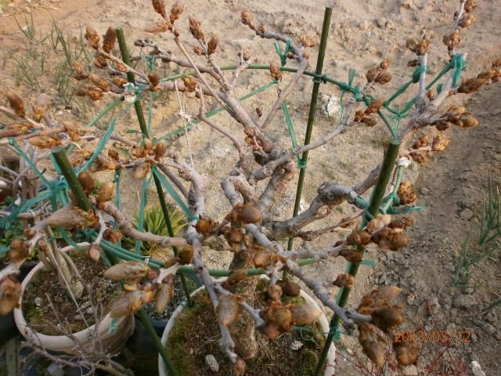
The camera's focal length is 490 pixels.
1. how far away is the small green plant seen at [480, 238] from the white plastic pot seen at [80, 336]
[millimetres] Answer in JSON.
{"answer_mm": 845}
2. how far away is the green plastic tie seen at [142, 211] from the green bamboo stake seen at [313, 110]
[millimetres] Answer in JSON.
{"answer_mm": 346}
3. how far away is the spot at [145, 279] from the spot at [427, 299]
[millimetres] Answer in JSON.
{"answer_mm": 782}
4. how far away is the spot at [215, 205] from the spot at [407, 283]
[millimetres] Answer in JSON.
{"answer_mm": 543}
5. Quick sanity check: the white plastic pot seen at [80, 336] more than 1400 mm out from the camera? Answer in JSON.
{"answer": false}
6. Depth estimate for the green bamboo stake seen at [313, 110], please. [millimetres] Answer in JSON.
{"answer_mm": 829}
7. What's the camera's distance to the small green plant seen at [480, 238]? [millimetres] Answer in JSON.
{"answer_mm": 1076}
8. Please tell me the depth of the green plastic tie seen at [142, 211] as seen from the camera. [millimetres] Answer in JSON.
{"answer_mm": 658}
